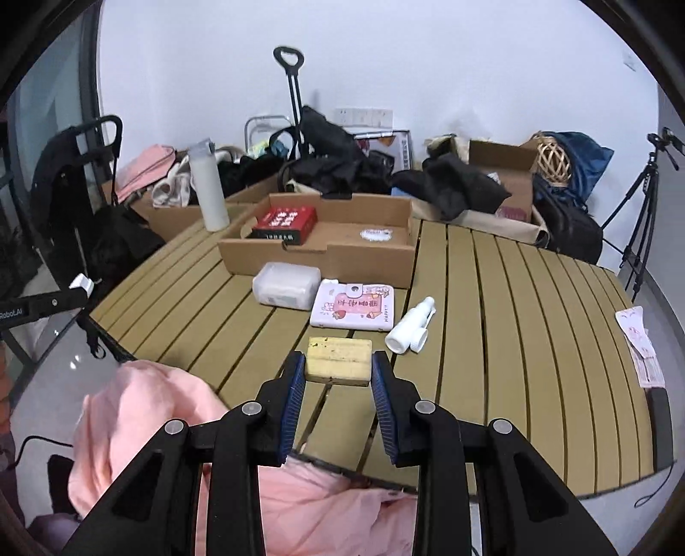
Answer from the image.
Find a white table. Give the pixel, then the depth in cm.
I'd need a view that shows the white table, and this one doesn't.
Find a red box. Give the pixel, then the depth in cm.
x=285, y=221, 51.0 cm
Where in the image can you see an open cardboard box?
x=319, y=252
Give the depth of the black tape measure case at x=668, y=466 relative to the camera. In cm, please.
I can't tell, because I don't see any black tape measure case.
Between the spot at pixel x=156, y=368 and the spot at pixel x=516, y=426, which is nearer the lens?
The spot at pixel x=516, y=426 is in front.
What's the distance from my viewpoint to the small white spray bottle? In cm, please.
Estimated at 29.6 cm.
